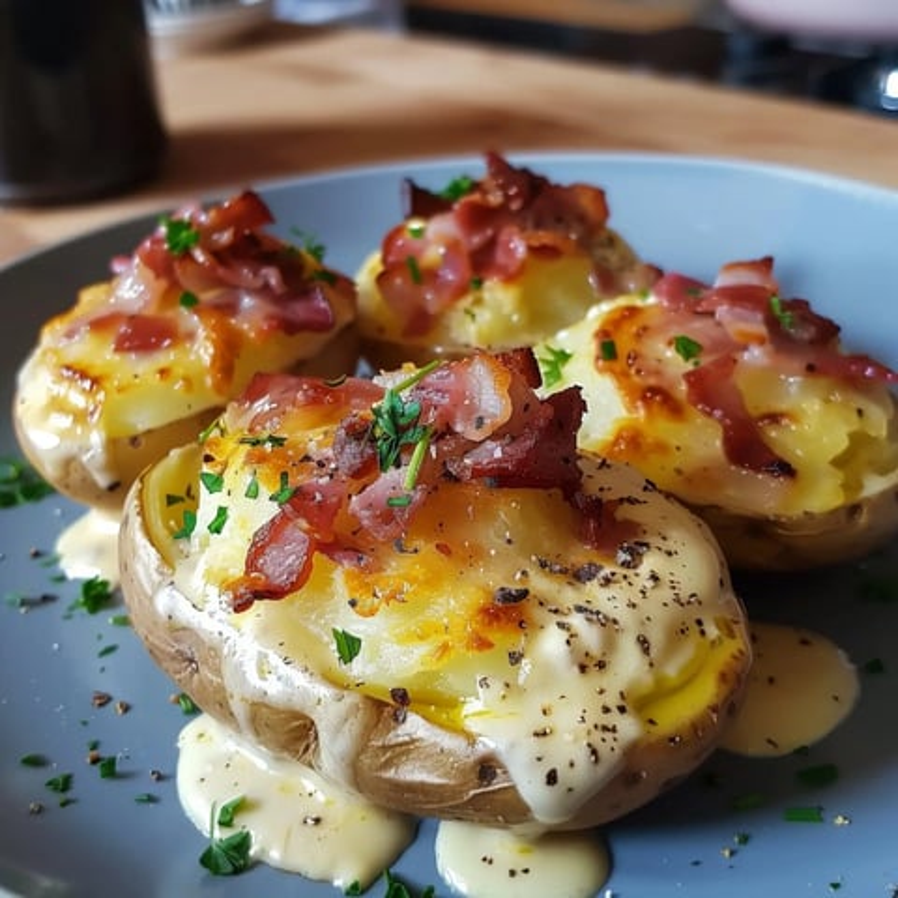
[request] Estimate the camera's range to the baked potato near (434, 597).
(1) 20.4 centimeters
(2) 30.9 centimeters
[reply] 2
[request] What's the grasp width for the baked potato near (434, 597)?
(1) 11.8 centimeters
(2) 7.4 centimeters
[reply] 2
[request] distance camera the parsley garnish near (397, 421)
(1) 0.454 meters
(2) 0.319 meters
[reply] 2
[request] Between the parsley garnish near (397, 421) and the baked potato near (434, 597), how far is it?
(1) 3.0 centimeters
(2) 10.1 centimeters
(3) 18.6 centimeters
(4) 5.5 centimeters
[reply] 1
